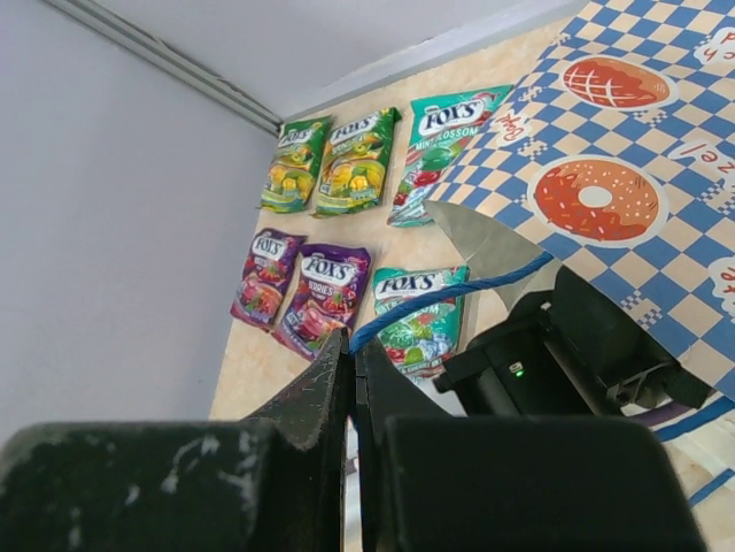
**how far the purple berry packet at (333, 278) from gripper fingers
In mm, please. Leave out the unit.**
438

